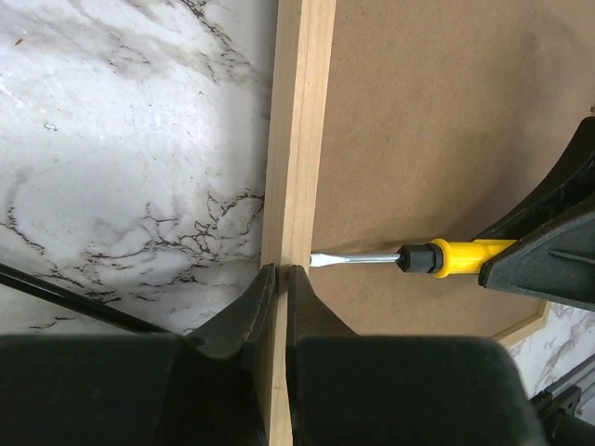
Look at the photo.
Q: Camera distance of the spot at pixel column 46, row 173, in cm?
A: Maybe 12 cm.
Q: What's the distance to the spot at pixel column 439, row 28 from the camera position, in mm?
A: 182 mm.
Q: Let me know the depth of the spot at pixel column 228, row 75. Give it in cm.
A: 15 cm or so.
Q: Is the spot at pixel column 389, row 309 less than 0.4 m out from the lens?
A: yes
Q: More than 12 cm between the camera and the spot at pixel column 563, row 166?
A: yes
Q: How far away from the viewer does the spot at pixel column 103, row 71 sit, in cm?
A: Close to 12 cm.
